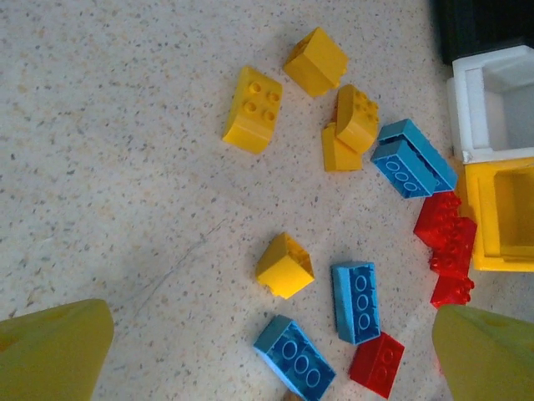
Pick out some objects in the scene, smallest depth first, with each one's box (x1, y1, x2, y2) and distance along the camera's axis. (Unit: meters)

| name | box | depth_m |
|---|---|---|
| blue toy brick | [254, 315, 335, 401] | 0.231 |
| yellow toy brick | [256, 233, 315, 299] | 0.233 |
| yellow toy brick | [223, 66, 283, 154] | 0.235 |
| yellow toy brick | [284, 27, 349, 97] | 0.257 |
| yellow toy brick | [335, 84, 379, 155] | 0.273 |
| red toy brick | [349, 332, 405, 398] | 0.275 |
| blue toy brick | [331, 261, 380, 345] | 0.277 |
| yellow toy brick | [321, 123, 362, 172] | 0.281 |
| blue toy brick | [371, 140, 436, 198] | 0.309 |
| blue toy brick | [378, 119, 458, 192] | 0.335 |
| red toy brick | [431, 217, 476, 278] | 0.342 |
| red toy brick | [414, 191, 461, 249] | 0.344 |
| red toy brick | [431, 276, 475, 308] | 0.350 |
| yellow toy brick | [465, 157, 534, 272] | 0.414 |
| white plastic bin | [447, 46, 534, 163] | 0.460 |

